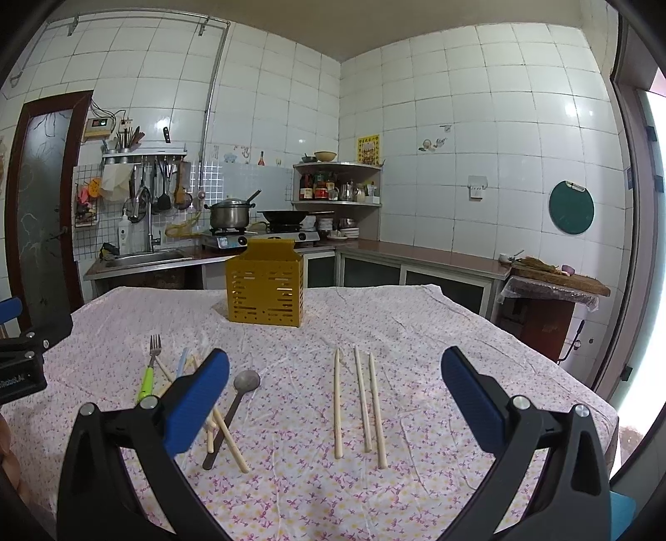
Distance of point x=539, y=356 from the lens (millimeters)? 338 mm
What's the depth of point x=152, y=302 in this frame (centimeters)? 54.6 cm
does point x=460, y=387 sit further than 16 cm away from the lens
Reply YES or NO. NO
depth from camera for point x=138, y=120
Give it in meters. 1.091 m
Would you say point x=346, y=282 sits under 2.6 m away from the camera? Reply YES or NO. YES
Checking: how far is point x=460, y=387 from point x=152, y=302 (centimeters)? 69.7 cm
